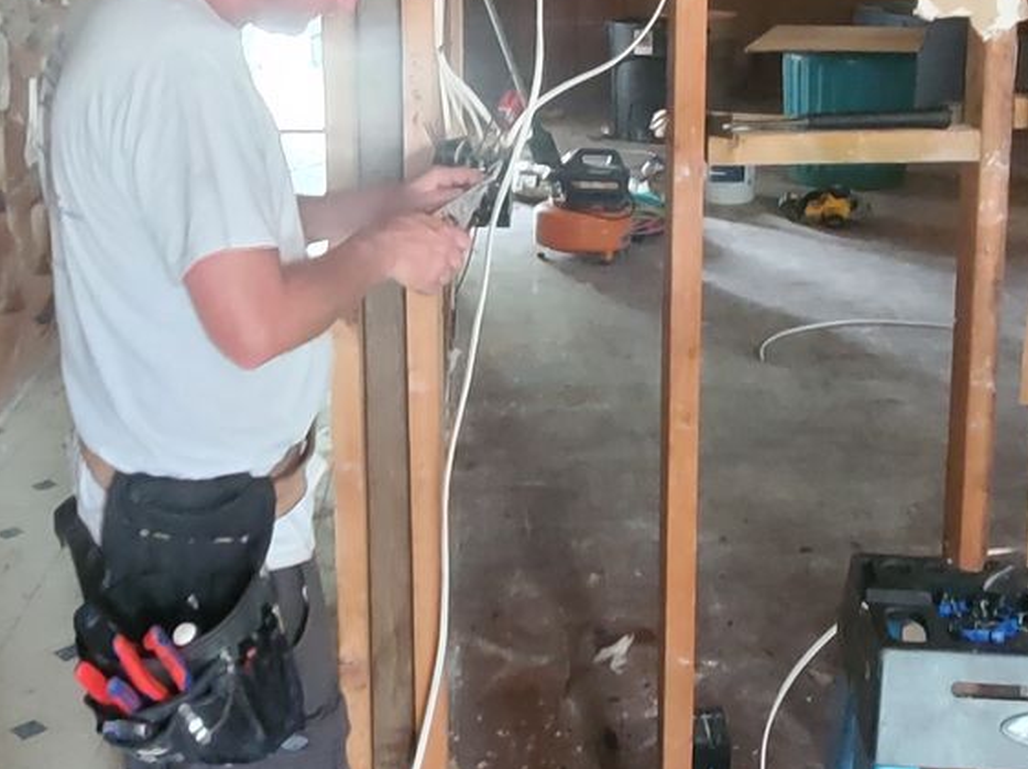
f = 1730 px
As the crow flies, the gray t-shirt at pixel (151,227) to the man working at pixel (215,420) is 0.26 m.
From the lens, the black tool pouch at pixel (195,608) is about 2.07 m away.
Of the spot at pixel (1008,10) and the gray t-shirt at pixel (151,227), the one nearer the lens is the gray t-shirt at pixel (151,227).
Taking depth into account, the spot at pixel (167,566) and the black tool pouch at pixel (195,608) are 0.06 m apart.
